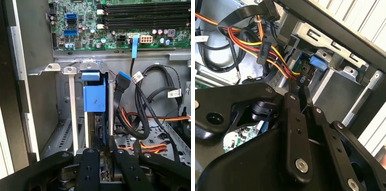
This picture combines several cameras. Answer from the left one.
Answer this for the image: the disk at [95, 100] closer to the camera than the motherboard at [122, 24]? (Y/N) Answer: Y
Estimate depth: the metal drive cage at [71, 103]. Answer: around 15.9 centimetres
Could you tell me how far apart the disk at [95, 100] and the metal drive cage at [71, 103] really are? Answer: around 2.5 centimetres
